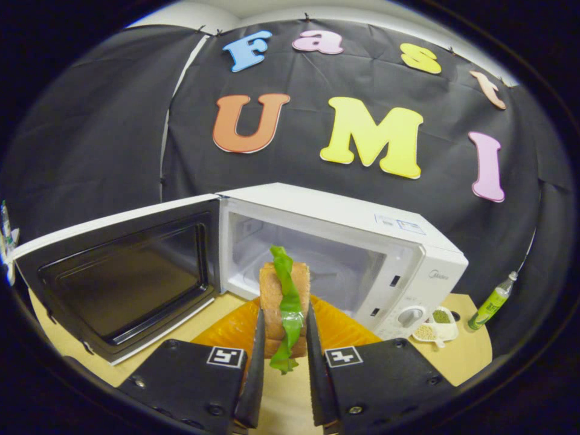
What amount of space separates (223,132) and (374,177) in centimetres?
61.7

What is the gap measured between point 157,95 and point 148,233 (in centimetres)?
108.3

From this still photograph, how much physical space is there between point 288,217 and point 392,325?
0.278m

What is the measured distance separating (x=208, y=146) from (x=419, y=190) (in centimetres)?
84.5

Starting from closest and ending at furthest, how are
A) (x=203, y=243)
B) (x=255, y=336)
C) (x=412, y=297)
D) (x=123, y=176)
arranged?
(x=255, y=336) → (x=412, y=297) → (x=203, y=243) → (x=123, y=176)

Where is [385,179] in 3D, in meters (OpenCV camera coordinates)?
(0.315, -0.141, 0.570)

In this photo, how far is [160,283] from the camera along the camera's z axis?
0.253 meters

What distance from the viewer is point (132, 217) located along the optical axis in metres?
0.186

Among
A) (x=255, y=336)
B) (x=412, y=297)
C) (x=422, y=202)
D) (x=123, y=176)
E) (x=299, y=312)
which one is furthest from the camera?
(x=123, y=176)

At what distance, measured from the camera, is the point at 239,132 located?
26.98 inches

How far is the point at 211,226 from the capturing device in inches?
13.35

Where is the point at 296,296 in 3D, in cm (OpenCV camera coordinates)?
(0.5, 5.8, 11.6)

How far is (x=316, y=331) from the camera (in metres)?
0.090

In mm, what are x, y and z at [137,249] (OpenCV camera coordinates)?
(-212, 50, 203)

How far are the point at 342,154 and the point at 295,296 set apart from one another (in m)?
0.585

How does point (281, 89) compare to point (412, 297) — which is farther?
point (281, 89)

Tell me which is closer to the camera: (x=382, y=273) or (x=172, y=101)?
(x=382, y=273)

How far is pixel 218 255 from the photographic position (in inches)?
14.66

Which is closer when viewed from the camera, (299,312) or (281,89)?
(299,312)

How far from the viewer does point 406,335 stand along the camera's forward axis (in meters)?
0.234

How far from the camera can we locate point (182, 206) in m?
0.264

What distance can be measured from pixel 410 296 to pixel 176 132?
3.577 feet

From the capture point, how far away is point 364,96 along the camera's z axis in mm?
517
